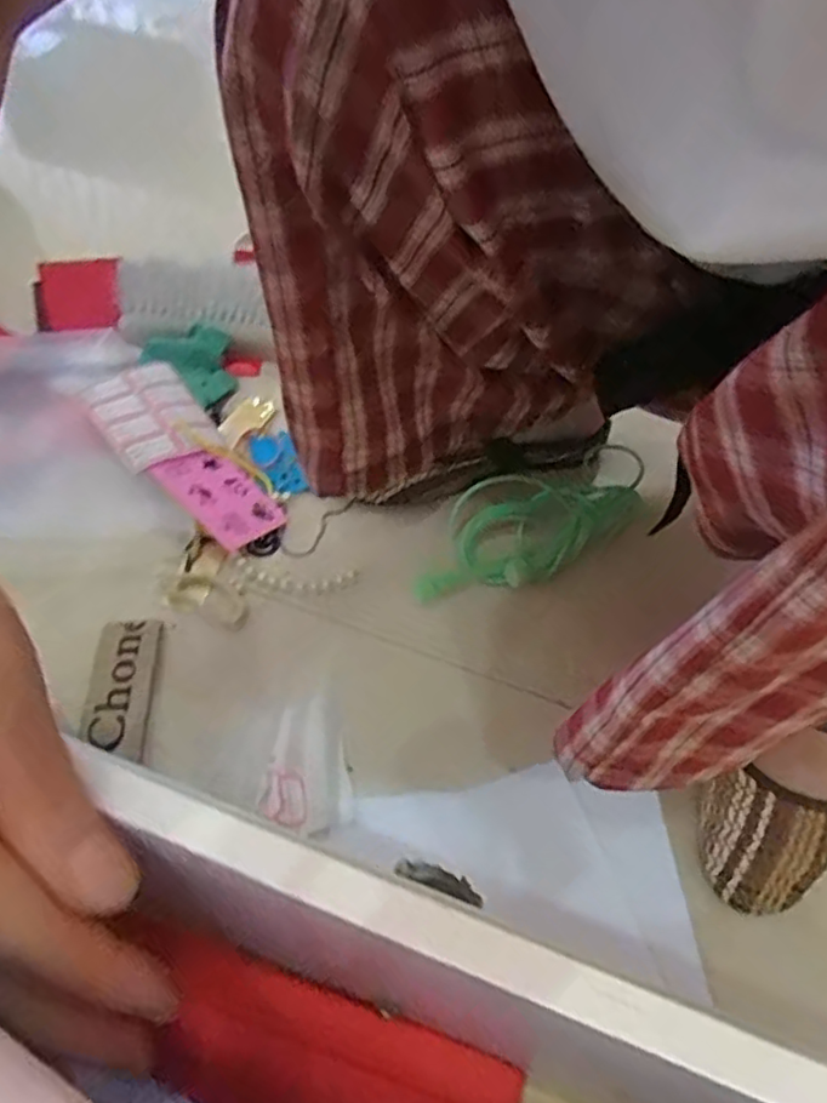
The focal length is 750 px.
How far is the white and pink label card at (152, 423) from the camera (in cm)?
63.9
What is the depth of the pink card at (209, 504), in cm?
60.6
